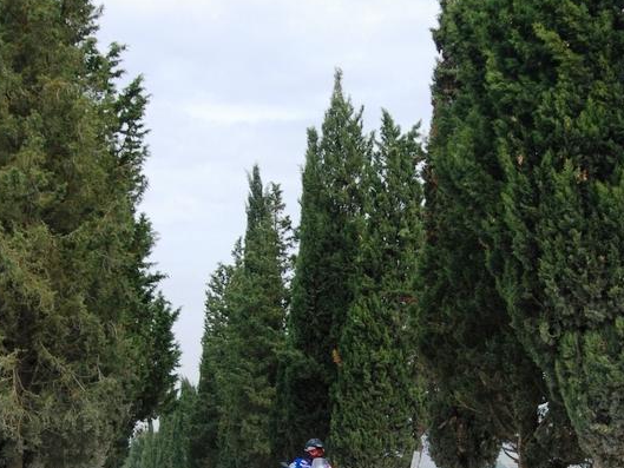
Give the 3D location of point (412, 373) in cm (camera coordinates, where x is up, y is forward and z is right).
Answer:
(-429, 2870, 309)

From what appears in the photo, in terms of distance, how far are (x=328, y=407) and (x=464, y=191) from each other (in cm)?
1738

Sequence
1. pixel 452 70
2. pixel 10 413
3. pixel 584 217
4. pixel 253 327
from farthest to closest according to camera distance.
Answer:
pixel 253 327, pixel 452 70, pixel 10 413, pixel 584 217

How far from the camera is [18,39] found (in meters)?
18.4

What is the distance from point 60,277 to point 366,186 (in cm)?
1510

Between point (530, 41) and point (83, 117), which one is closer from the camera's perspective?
point (530, 41)

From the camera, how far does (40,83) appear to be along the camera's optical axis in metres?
18.1

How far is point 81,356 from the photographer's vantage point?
1829 cm

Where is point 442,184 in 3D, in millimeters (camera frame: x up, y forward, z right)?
(951, 17852, 2516)

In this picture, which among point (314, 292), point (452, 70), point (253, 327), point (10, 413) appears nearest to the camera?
point (10, 413)

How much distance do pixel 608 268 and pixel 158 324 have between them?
2202cm

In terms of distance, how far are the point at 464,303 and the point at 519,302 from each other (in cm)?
353

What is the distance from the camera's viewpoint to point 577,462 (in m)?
16.9

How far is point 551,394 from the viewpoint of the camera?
560 inches

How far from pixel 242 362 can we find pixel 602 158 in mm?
30097

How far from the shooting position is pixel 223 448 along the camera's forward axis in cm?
5210

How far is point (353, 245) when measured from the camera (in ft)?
104

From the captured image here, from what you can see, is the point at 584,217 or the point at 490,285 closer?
the point at 584,217

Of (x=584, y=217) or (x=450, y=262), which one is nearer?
(x=584, y=217)

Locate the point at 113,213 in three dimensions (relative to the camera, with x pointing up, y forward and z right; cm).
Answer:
(39, 1858, -388)

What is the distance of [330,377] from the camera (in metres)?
31.9

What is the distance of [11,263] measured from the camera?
16448 millimetres

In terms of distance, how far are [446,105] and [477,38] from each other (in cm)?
510
